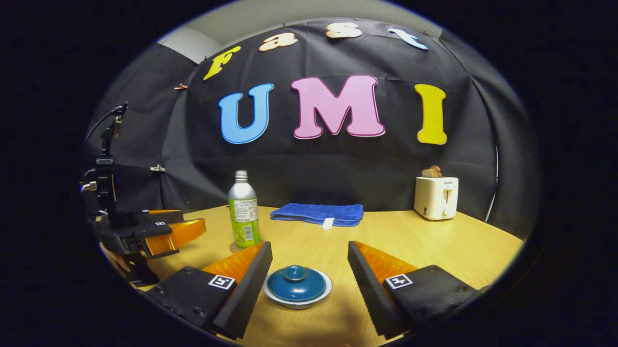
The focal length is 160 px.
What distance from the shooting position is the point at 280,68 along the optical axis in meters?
0.577

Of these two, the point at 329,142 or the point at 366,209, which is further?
the point at 366,209

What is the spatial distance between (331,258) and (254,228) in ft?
0.616

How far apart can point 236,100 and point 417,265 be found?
972 mm

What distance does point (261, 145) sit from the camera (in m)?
0.695

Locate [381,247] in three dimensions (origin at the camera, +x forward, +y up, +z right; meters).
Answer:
(0.320, -0.199, 0.180)

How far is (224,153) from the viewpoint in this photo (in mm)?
741

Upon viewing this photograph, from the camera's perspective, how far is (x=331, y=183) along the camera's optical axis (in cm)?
69.2

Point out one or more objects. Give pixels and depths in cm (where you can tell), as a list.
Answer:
- towel [318,213]: 61.9 cm
- teacup [297,286]
- bottle [244,210]: 29.8 cm

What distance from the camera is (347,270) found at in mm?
237

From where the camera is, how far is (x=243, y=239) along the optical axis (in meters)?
0.300

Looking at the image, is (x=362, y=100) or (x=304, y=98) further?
(x=304, y=98)

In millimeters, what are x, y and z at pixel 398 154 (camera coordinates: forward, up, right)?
(586, 114, 383)

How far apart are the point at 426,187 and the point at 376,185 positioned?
9.07 inches

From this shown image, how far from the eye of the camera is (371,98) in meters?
0.537

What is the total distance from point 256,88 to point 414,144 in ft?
2.607

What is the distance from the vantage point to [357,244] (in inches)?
5.24
